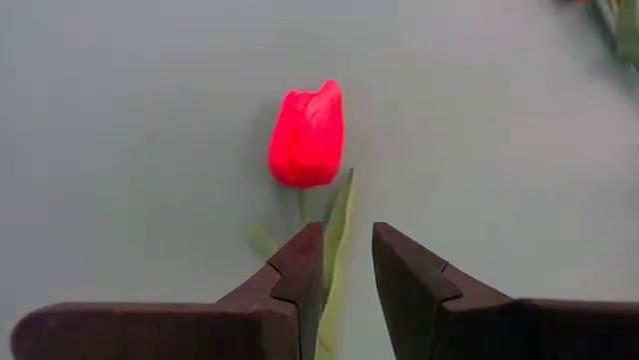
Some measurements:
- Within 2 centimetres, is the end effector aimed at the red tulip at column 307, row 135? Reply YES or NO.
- NO
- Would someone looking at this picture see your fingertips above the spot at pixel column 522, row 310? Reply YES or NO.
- YES
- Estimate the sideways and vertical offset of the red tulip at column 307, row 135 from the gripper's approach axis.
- 16 millimetres to the left and 28 millimetres up
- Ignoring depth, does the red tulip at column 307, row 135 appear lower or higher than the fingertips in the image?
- higher
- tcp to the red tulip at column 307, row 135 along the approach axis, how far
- approx. 33 millimetres
